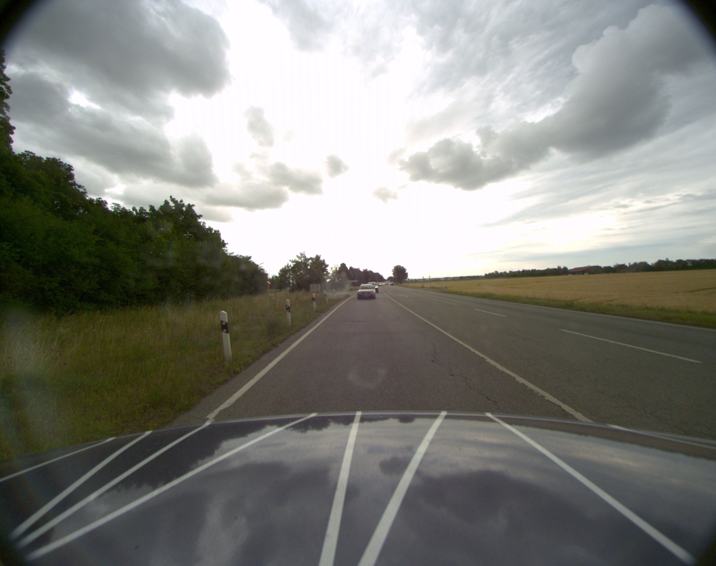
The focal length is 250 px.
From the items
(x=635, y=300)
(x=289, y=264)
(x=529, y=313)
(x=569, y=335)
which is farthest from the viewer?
(x=289, y=264)

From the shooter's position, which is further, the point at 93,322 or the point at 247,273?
the point at 247,273

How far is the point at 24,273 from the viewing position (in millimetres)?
9537

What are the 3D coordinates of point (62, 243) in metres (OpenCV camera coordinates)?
(-11.61, -1.65, 9.84)

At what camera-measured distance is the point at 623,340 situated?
21.4ft

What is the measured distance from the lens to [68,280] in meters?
11.4

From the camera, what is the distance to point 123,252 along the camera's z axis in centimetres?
1297

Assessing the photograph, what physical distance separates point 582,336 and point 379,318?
6.96m

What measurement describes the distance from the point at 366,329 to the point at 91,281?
12.7 m

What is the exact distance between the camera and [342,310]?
1517 cm

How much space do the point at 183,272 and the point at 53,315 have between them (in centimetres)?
736

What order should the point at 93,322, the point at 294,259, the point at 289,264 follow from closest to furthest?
the point at 93,322
the point at 294,259
the point at 289,264

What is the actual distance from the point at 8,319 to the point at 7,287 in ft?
3.77

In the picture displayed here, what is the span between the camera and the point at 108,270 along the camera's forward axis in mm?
12066

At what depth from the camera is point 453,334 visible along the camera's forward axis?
25.3 feet

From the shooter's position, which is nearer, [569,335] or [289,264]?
[569,335]

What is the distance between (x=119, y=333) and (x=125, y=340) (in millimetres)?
815

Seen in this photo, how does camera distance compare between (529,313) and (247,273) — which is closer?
(529,313)

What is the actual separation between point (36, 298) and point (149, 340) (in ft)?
27.4

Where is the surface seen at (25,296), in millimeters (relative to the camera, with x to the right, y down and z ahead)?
(-13898, 449, 10466)

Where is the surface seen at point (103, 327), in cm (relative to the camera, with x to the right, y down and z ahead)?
(-894, 146, 878)

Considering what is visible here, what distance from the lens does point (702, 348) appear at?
568 centimetres

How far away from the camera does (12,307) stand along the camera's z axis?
9075 millimetres
